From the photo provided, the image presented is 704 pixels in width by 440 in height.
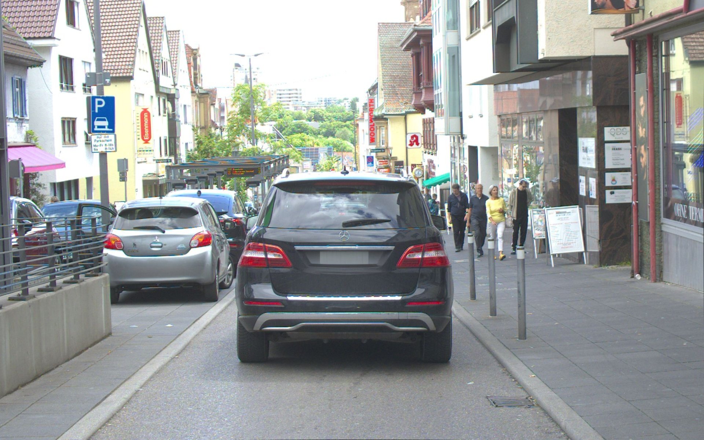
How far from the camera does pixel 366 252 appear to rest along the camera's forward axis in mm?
10370

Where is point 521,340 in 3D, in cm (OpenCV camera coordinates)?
(175, 127, 1282)

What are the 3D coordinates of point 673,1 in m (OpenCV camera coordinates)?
(4.39, -2.88, 17.04)

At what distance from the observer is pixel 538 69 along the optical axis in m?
25.9

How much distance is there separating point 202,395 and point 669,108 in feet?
33.1

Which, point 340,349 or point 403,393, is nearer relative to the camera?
point 403,393

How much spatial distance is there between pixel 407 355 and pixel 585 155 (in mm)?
14568

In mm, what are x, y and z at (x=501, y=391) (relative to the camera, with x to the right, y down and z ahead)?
(1183, 1362, 9779)

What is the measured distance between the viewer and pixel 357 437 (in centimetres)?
792

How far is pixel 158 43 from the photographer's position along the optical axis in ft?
261

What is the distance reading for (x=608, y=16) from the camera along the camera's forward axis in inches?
706

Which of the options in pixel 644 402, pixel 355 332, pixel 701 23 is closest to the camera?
pixel 644 402

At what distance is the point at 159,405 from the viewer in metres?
9.20

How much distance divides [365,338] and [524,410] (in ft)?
6.48

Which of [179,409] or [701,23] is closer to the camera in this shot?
[179,409]

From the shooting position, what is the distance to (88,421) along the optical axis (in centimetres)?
839

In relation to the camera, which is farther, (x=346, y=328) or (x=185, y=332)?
(x=185, y=332)

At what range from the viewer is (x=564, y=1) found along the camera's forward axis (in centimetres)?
2171

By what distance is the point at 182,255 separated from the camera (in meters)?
17.3

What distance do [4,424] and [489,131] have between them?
33439 mm

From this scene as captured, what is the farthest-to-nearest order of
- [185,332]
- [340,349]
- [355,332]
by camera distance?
[185,332], [340,349], [355,332]

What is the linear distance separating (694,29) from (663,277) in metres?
3.68

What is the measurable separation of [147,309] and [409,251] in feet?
23.7
